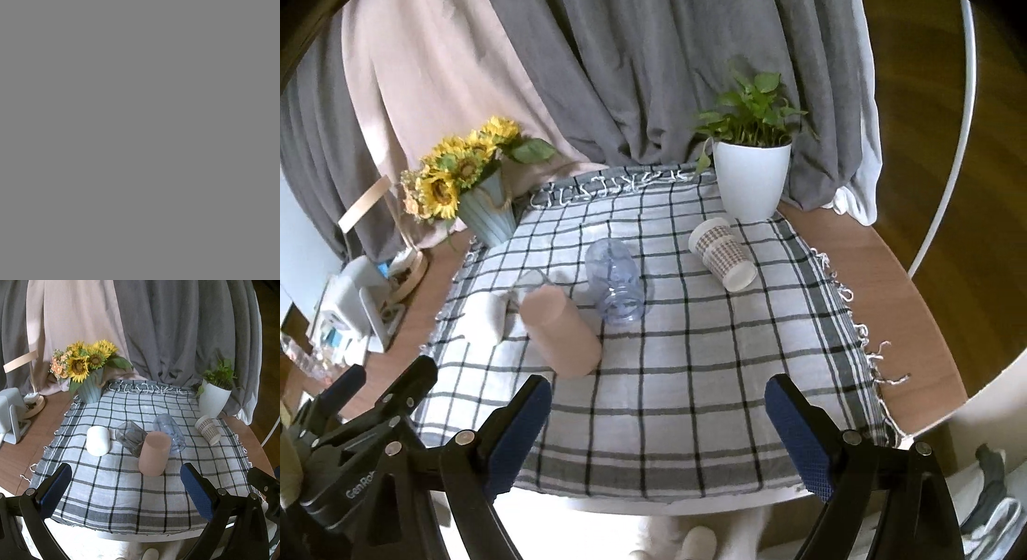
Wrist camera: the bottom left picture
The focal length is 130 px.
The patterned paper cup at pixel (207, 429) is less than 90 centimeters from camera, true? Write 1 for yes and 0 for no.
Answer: 1
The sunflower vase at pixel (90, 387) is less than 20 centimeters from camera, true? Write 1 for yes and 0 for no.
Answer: 0
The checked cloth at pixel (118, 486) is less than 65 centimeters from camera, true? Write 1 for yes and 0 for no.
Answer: 1
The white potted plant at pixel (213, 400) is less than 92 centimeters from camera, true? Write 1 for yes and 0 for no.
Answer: 1
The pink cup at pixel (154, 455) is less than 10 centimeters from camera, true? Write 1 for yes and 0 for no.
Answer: 0
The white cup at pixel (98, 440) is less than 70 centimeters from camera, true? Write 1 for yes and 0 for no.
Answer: 1
